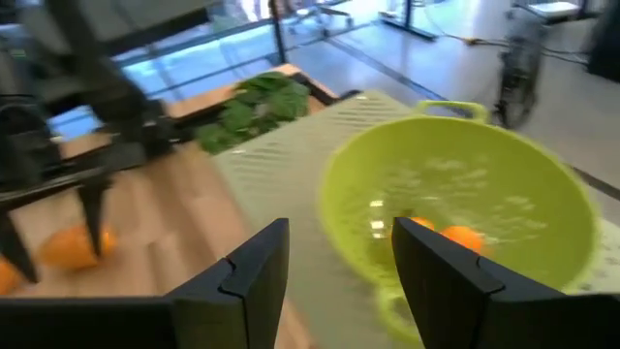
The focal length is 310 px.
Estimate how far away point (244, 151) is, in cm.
34.7
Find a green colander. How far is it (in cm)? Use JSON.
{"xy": [450, 171], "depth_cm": 24.0}
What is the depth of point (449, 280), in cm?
6.9
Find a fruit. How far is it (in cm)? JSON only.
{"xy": [65, 252], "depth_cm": 40.2}
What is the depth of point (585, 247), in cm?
15.7
